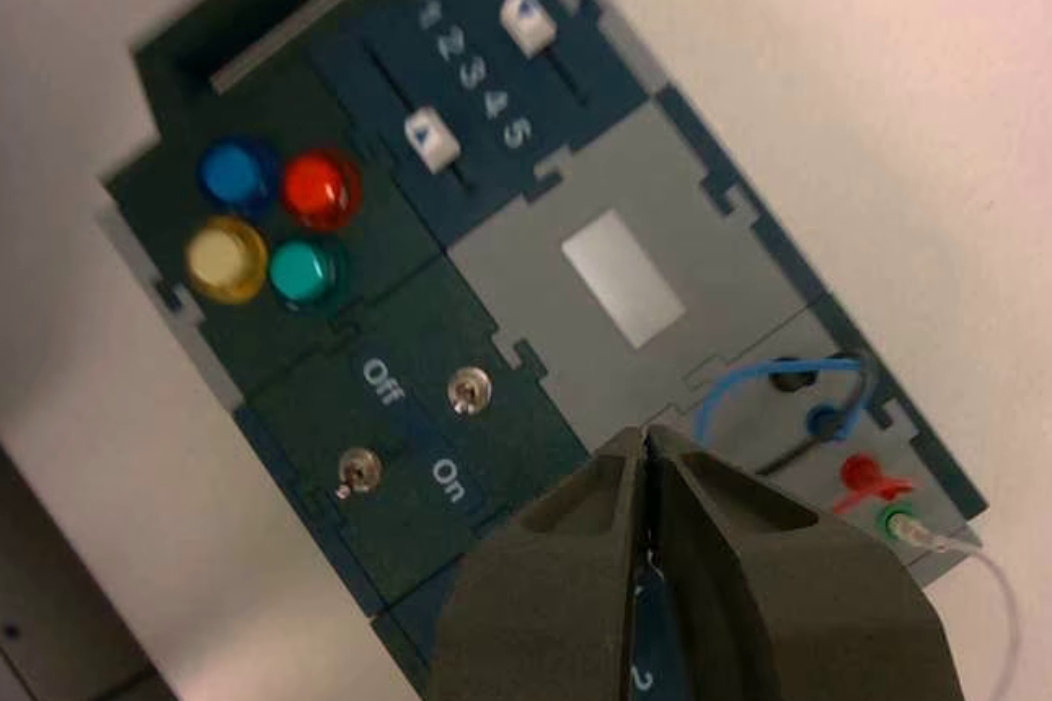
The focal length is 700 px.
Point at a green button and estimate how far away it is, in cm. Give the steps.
Pixel: (307, 271)
Edge pixels: (269, 273), (335, 273)
Size in the image = 335 - 269 = 66 px
Physical size ≈ 2.5 cm
Distance = focal length × physical size / size in the image = 700 × 2.5 / 66 = 26.5 cm
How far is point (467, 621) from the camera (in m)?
0.07
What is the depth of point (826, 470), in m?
0.26
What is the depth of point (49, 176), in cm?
37.5
